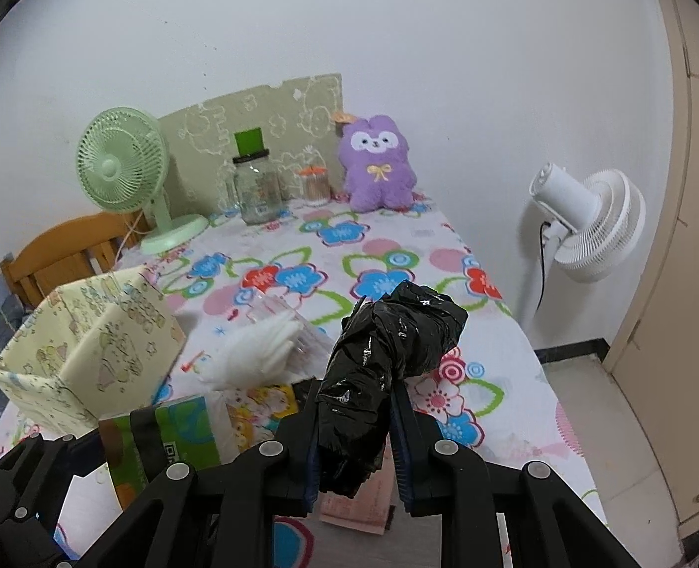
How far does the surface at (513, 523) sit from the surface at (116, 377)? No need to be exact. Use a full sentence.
A straight line from the surface at (116, 377) to the surface at (513, 523) would be 27 centimeters long.
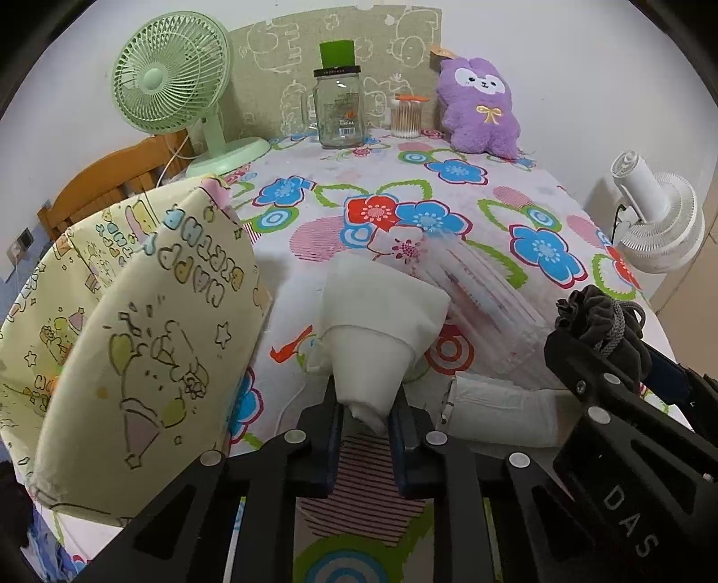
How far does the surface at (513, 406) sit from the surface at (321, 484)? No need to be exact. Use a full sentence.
A straight line from the surface at (321, 484) to the surface at (513, 406) would be 10 centimeters long.
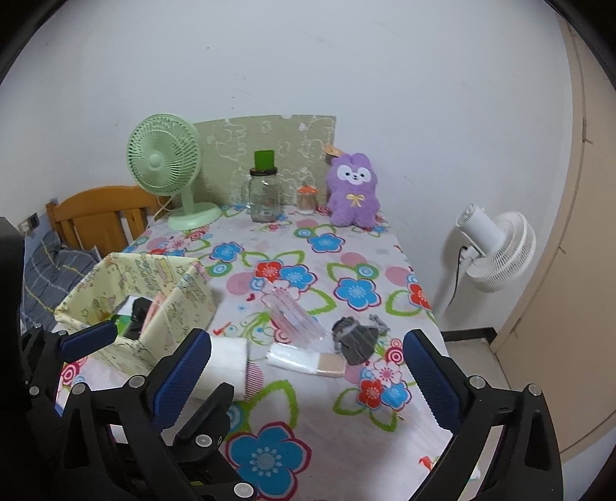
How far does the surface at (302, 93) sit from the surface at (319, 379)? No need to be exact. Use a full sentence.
A straight line from the surface at (319, 379) to the surface at (302, 93) would be 68 centimeters long.
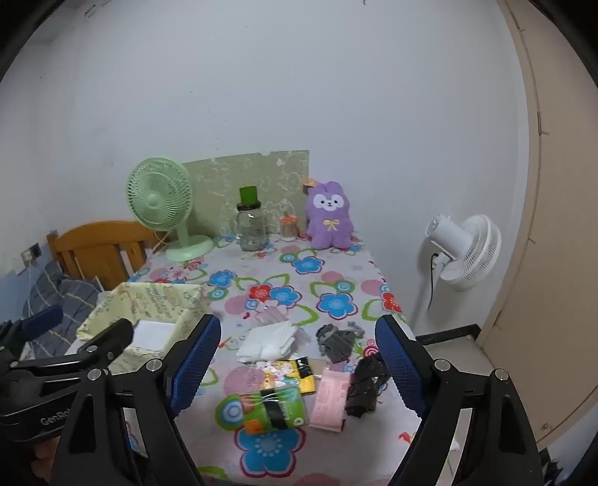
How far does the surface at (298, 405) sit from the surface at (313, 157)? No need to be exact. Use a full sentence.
A straight line from the surface at (313, 157) to the surface at (298, 405) would be 69 centimeters long.
